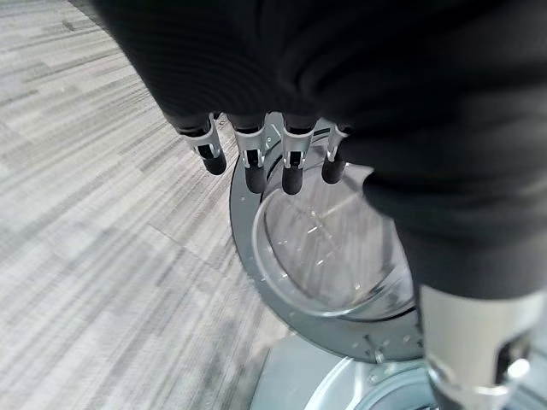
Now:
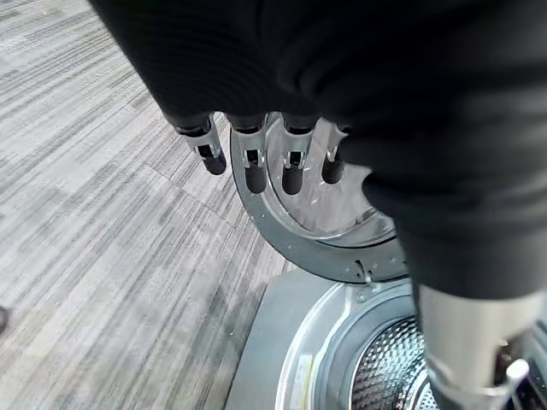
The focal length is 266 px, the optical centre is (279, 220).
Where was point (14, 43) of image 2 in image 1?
[31, 118]
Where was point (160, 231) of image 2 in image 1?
[156, 294]
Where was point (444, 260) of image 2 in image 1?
on the gripper
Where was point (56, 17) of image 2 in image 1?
[74, 93]
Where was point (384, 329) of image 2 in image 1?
out of view
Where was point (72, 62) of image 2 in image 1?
[85, 133]
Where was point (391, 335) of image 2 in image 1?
out of view
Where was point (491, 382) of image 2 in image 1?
on the gripper
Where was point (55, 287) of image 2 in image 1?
[39, 361]
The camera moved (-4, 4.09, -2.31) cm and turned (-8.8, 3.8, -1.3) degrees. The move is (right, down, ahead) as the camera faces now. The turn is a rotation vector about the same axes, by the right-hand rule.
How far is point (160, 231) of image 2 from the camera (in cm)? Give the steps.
Match in image 1: (156, 294)
Lens distortion: small
With the camera's turn undone = (156, 294) rotated by (8.8, -3.8, 1.3) degrees = (137, 250)
Disparity in x = 137 - 160 = -23 px
Pixels from centre = 137 - 279 = -142 px
Depth = (focal length * move right - pixels from centre * move ahead) / disparity = (266 * (-4) - (-142) * (-2.31)) / (-23) = (-1064 - 328.02) / (-23) = -1392.02 / (-23) = 60.5 cm
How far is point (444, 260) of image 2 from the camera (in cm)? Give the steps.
Match in image 1: it moves with the camera, so can't triangulate
Estimated depth: about 6.3 cm
